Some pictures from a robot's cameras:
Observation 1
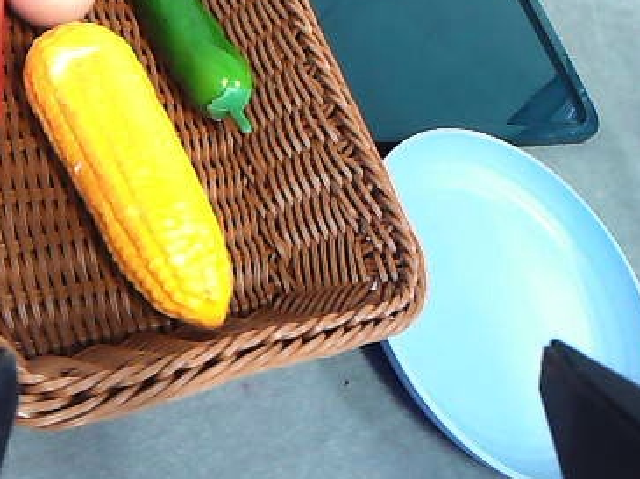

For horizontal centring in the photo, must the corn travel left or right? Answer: Right.
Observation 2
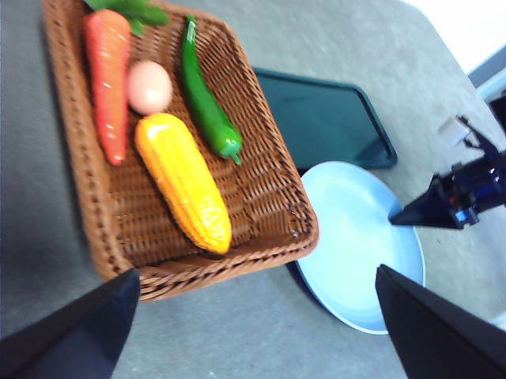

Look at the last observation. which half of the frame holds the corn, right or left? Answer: Left.
